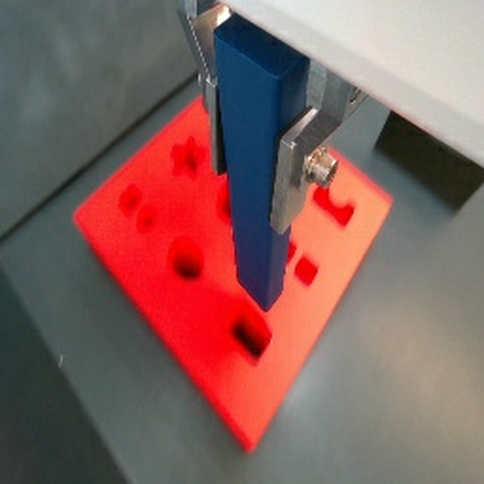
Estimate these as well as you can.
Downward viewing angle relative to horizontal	59 degrees
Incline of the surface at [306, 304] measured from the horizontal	1 degree
